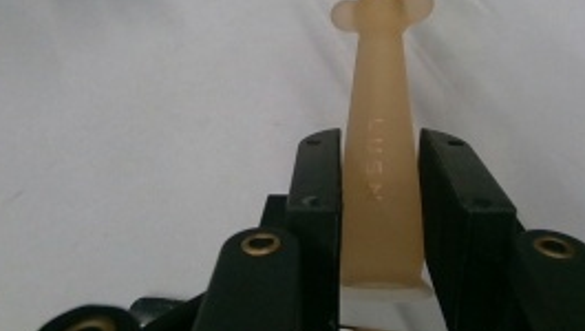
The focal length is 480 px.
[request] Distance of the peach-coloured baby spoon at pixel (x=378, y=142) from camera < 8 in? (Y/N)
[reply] Y
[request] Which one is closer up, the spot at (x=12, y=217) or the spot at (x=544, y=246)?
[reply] spot at (x=544, y=246)
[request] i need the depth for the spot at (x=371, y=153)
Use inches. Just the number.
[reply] 3.3
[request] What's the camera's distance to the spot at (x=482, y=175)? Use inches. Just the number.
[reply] 3.0
